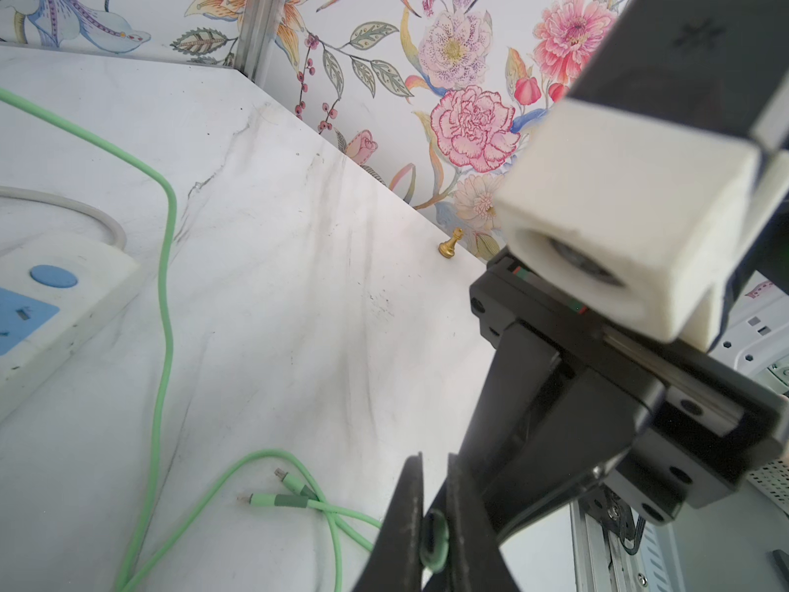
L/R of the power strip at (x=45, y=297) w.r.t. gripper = left
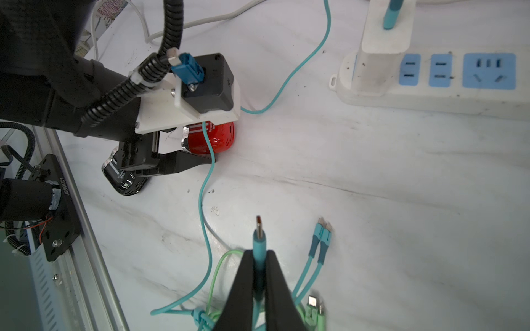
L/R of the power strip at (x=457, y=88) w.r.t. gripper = right
